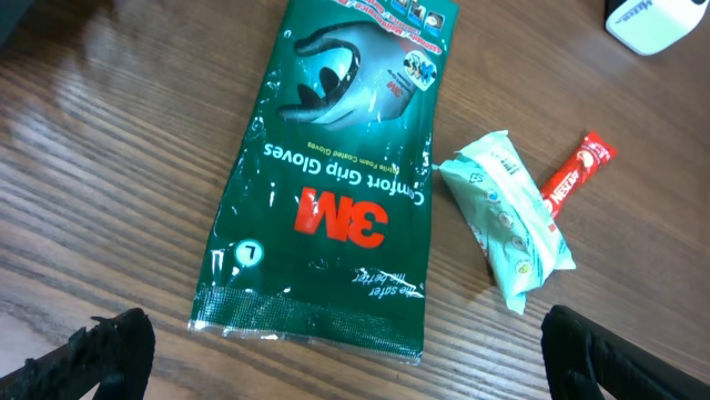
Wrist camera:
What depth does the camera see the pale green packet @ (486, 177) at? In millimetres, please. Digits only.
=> 255
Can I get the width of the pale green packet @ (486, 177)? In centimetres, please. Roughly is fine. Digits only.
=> 5
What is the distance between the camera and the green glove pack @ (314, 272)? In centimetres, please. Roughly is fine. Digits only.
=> 21
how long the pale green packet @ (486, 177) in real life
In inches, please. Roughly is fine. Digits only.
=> 4
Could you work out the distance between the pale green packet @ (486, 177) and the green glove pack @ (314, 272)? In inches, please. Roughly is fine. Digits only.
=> 5
